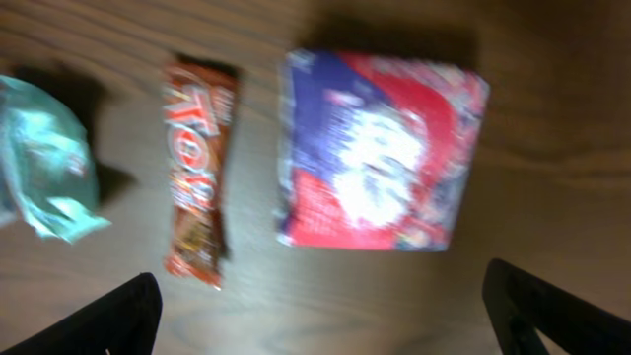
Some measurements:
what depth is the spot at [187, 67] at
approximately 9.0 in
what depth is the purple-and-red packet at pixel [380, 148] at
approximately 7.8 in
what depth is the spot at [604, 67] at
approximately 9.9 in
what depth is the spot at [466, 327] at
approximately 13.1 in
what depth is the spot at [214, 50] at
approximately 9.1 in
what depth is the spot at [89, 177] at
approximately 9.7 in
